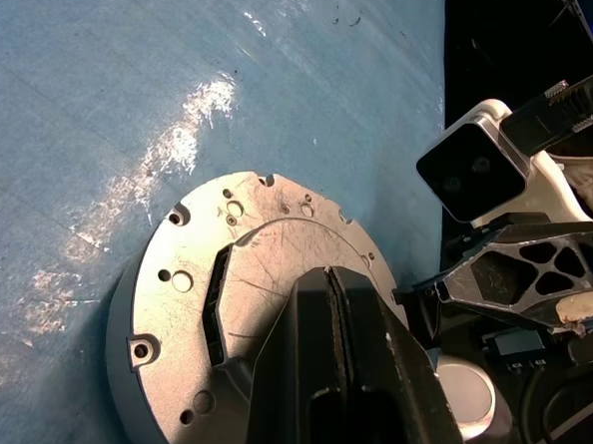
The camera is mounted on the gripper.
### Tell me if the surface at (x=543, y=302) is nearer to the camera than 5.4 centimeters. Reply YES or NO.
NO

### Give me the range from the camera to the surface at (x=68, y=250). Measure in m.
Around 0.119 meters.

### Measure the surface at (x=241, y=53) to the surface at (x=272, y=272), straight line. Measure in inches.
Roughly 5.9 inches.

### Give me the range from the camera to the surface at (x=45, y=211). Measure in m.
Roughly 0.119 meters.

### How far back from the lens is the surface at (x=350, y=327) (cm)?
Depth: 7.1 centimeters.

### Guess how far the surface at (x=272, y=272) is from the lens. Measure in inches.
I'd estimate 4.0 inches.

